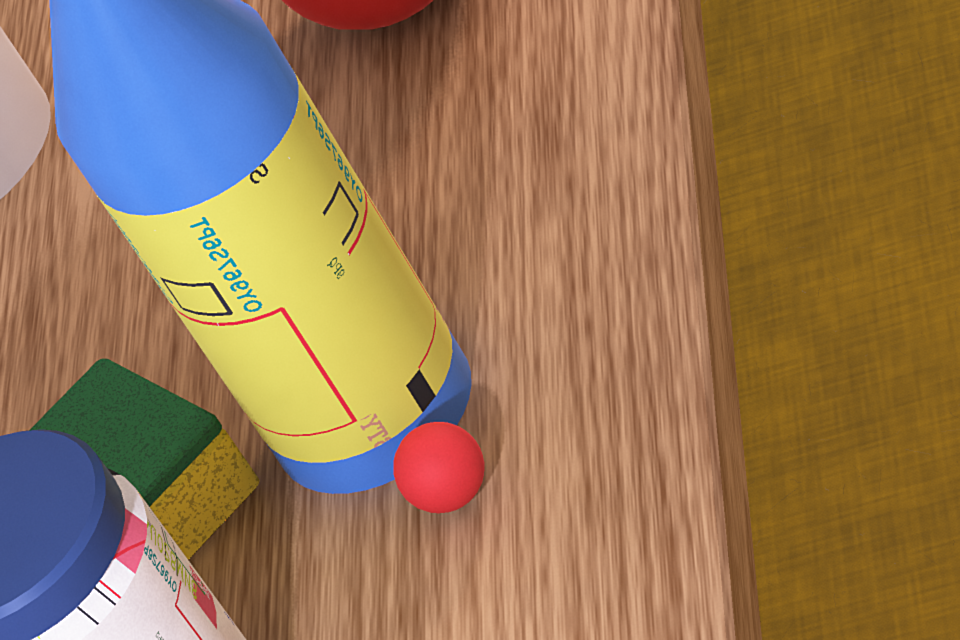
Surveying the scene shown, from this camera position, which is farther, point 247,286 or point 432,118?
point 432,118

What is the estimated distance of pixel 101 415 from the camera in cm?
100.4

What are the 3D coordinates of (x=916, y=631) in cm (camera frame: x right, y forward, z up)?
(24.6, 185.0, -17.5)

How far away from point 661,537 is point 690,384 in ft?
0.19

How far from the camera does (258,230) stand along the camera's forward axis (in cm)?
91.3

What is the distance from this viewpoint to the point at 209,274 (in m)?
0.92

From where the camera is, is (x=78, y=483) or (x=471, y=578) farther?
(x=471, y=578)

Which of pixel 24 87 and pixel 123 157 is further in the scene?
pixel 24 87

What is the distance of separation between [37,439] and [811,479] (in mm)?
1128

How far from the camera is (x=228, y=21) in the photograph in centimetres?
89.7

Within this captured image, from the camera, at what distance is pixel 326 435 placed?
967mm

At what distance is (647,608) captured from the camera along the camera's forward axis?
0.91m

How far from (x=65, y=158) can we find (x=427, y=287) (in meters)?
0.19

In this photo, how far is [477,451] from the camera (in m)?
0.95

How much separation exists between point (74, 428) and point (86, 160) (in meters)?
0.13

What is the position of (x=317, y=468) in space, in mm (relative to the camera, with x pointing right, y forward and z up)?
(-49, 981, -44)

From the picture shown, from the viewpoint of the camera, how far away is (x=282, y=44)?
1.16 m
